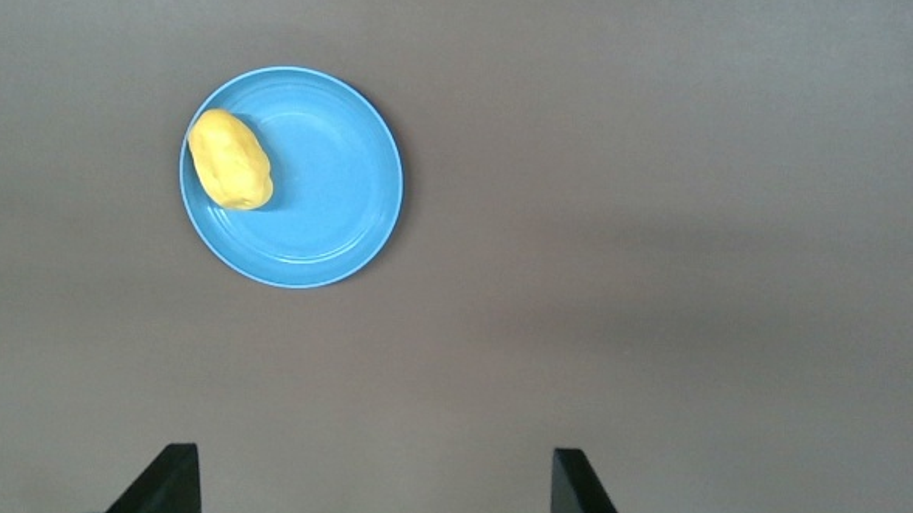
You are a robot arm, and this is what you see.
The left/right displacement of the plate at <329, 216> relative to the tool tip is 7.0cm left.
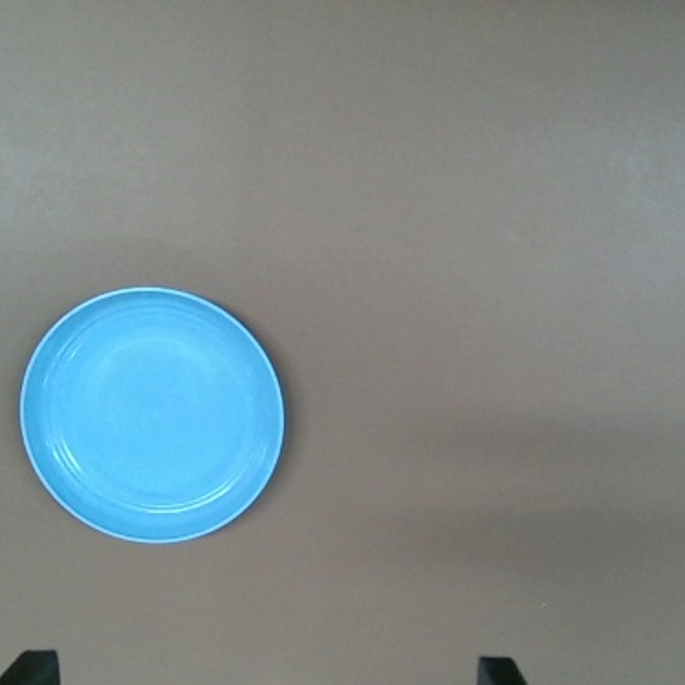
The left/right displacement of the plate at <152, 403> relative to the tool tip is 11.6cm left.
